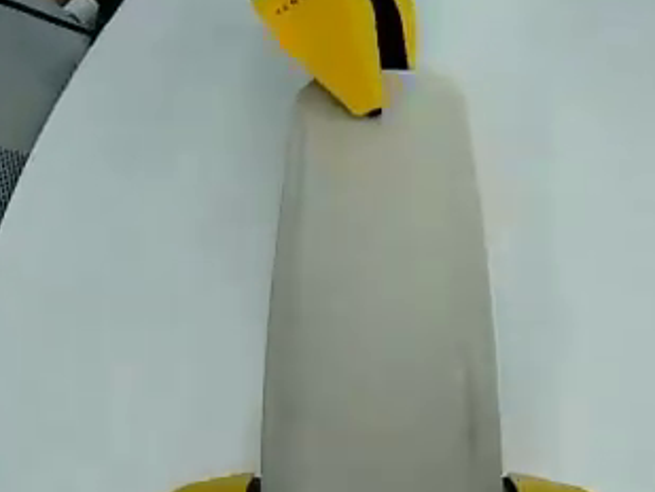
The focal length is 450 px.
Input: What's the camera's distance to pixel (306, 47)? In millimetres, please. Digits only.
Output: 122
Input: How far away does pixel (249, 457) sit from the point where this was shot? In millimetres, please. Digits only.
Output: 138
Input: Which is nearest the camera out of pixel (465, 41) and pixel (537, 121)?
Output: pixel (537, 121)
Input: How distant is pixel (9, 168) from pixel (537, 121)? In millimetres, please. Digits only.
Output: 306
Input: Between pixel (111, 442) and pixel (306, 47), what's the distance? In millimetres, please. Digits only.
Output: 157
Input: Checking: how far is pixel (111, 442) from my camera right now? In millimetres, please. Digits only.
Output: 149
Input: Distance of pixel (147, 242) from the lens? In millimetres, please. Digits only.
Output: 184
